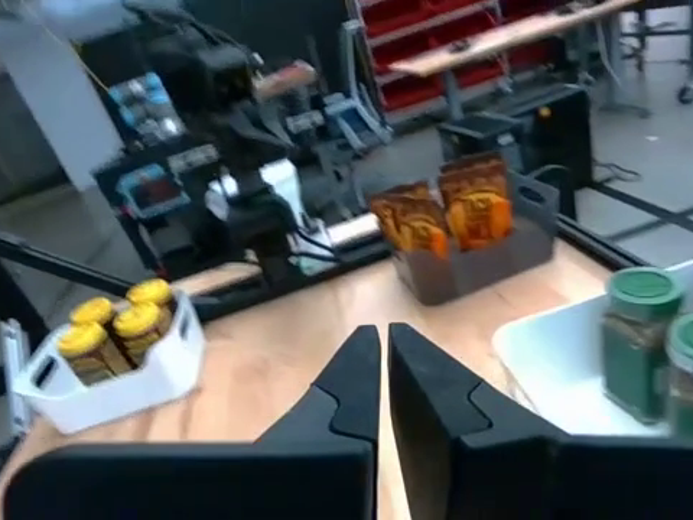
(1) whats closer to the camera the spot at pixel x=334, y=278 or the spot at pixel x=142, y=366
Solution: spot at pixel x=142, y=366
(2) Can you tell how far the spot at pixel x=576, y=189 is from the camera? Report lengths in meters. Leave out the unit.
Solution: 2.49
(3) Nearer to camera: the spot at pixel x=373, y=230, or the spot at pixel x=62, y=442?
Solution: spot at pixel x=62, y=442
